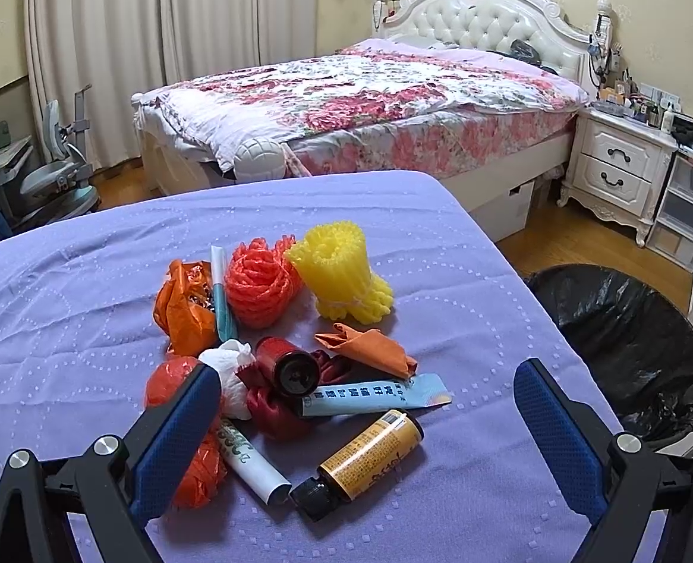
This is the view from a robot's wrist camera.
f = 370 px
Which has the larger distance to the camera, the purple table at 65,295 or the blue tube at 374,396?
The purple table
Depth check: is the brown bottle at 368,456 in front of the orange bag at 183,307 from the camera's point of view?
Yes
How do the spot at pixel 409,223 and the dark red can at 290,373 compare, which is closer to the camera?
The dark red can at 290,373
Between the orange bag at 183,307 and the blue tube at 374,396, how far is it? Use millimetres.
Approx. 128 mm
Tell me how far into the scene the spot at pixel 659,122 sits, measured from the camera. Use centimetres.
Approx. 117.5 cm
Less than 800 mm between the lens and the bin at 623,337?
Yes
